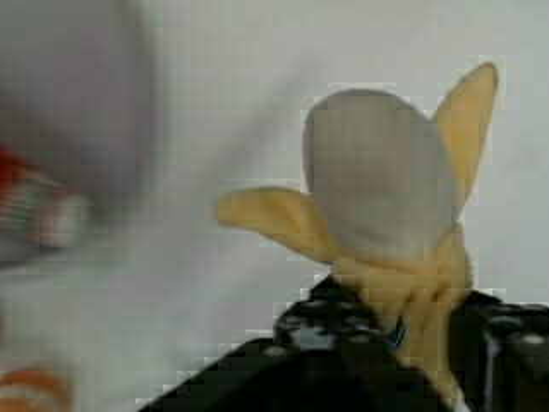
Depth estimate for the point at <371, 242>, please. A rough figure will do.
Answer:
The point at <371, 242> sits about 0.17 m away.
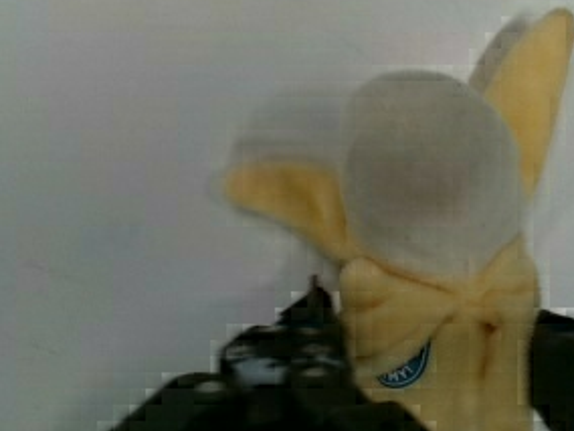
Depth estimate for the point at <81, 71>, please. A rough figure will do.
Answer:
The point at <81, 71> sits about 0.18 m away.
